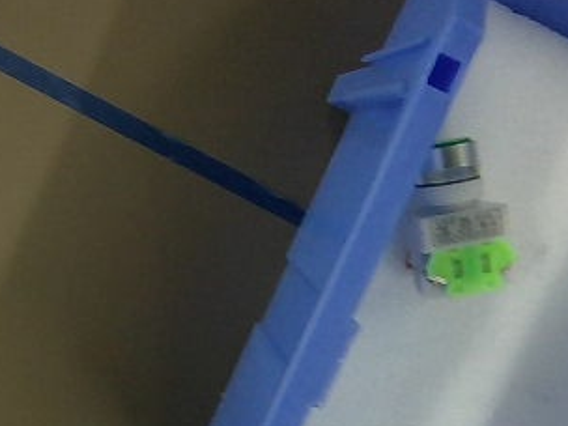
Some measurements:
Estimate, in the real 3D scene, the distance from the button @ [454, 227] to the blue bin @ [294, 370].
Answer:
Approximately 6.0 inches.
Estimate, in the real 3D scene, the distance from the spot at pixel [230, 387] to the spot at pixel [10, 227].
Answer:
Approximately 5.0 inches.
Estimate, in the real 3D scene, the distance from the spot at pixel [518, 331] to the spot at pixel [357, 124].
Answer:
Approximately 5.1 inches.
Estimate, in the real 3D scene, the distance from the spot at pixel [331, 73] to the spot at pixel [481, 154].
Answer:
Approximately 3.1 inches.
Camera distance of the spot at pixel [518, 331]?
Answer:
Approximately 16.7 inches.
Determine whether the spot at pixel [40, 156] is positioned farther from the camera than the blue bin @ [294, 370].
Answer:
Yes.
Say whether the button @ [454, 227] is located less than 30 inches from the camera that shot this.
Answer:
Yes.
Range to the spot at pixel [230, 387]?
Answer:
Approximately 15.6 inches.
